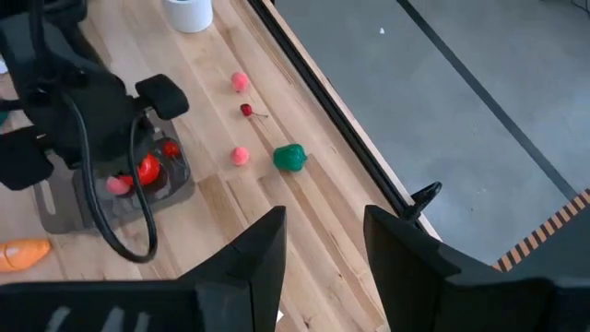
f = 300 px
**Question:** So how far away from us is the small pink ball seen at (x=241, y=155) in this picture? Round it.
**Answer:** 20 in

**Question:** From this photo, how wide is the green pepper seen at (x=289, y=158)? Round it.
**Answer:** 2 in

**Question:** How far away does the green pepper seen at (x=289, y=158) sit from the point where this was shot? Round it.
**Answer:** 20 in

